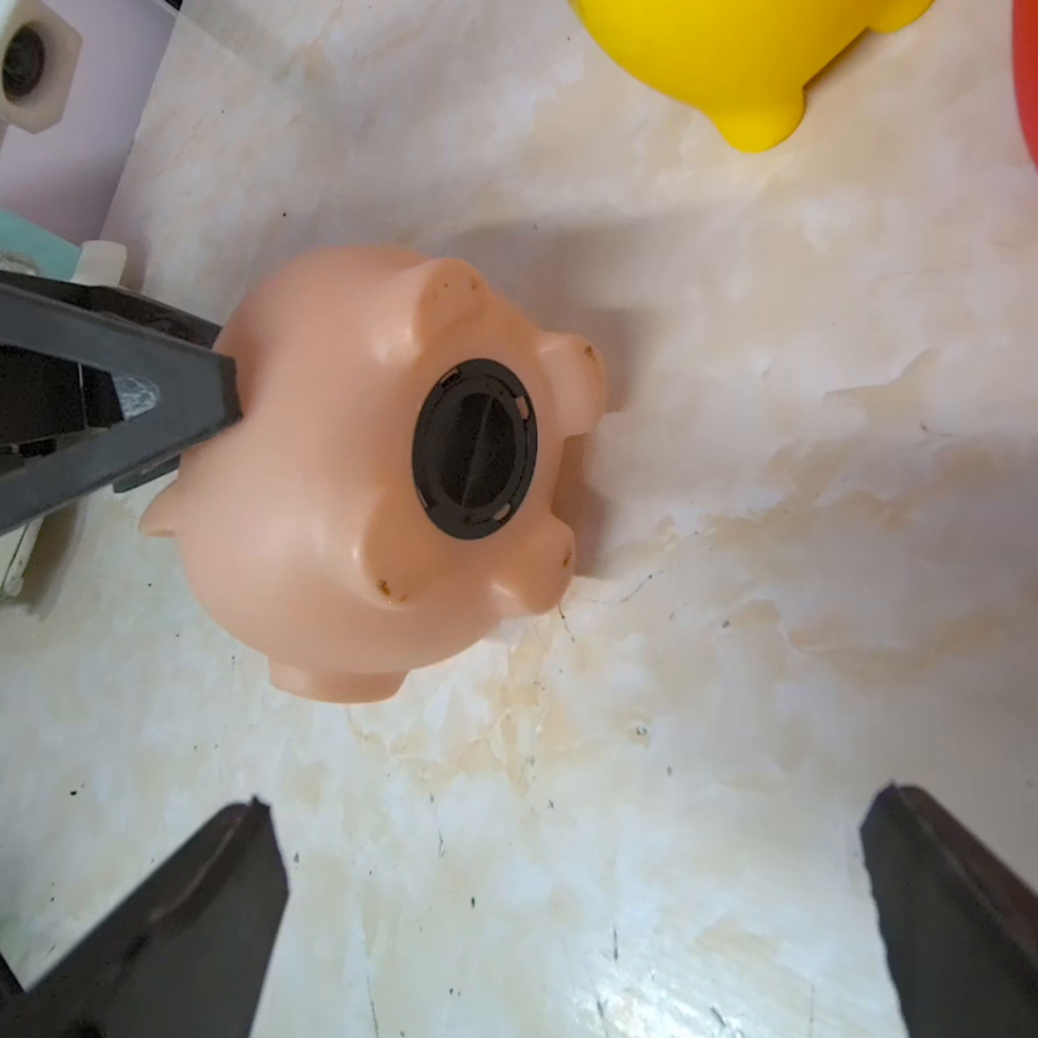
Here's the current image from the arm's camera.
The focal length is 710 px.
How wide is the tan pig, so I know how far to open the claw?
About 9.7 centimetres, judging by the image.

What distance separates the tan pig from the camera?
Approximately 16.0 centimetres.

